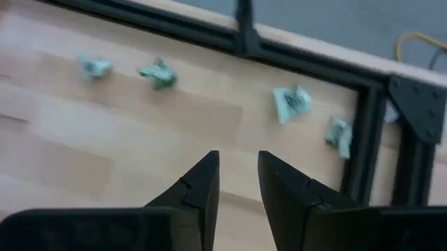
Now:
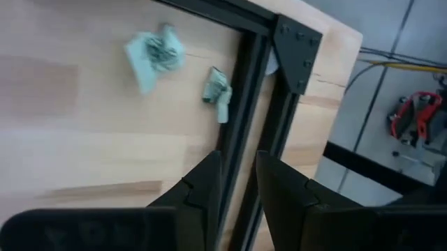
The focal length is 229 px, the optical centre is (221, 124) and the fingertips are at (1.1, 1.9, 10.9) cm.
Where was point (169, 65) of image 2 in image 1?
[299, 110]
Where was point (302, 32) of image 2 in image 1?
[419, 85]
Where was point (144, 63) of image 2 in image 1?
[283, 103]
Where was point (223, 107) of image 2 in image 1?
[344, 142]
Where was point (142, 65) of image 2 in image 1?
[281, 104]
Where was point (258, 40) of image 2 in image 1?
[373, 91]
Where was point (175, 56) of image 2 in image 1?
[303, 104]
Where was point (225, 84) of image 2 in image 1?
[345, 125]
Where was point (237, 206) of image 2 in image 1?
out of view
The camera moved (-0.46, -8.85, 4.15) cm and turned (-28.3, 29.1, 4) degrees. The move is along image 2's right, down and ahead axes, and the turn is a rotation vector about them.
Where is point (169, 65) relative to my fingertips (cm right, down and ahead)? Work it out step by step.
In image 1: (299, 110)
Lens distortion: small
With the camera's turn undone = (299, 110) rotated by (28.3, -29.1, -4) degrees = (174, -19)
Parallax in y = -19 - 65 = -84 px
Pixels from centre = -19 - 124 = -143 px
Depth = (focal length * move down - pixels from centre * move ahead) / parallax = (229 * (-8.85) - (-143) * 4.15) / (-84) = (-2026.65 - (-593.45)) / (-84) = -1433.2 / (-84) = 17.1 cm
Right of the camera = (x - centre x) * depth / focal length = (169 - 221) * 17.1 / 229 = -3.9 cm
Down from the camera = (y - centre y) * depth / focal length = (65 - 124) * 17.1 / 229 = -4.4 cm
Offset = (right, down, depth) - fingertips = (-3.9, -4.4, 17.1) - (1.1, 1.9, 10.9) = (-5.0, -6.3, 6.2) cm
Between the fingers? no
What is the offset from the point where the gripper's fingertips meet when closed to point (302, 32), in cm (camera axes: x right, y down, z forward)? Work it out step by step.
In image 1: (419, 85)
Lens distortion: small
With the camera's turn undone = (419, 85) rotated by (28.3, -29.1, -4) degrees = (282, -36)
Parallax in y = -36 - 32 = -68 px
Pixels from centre = -36 - 124 = -160 px
Depth = (focal length * move down - pixels from centre * move ahead) / parallax = (229 * (-8.85) - (-160) * 4.15) / (-68) = (-2026.65 - (-664)) / (-68) = -1362.65 / (-68) = 20.0 cm
Right of the camera: about 7.2 cm
Down from the camera: about -8.2 cm
Offset = (right, down, depth) - fingertips = (7.2, -8.2, 20.0) - (1.1, 1.9, 10.9) = (6.1, -10.1, 9.1) cm
Between the fingers? no
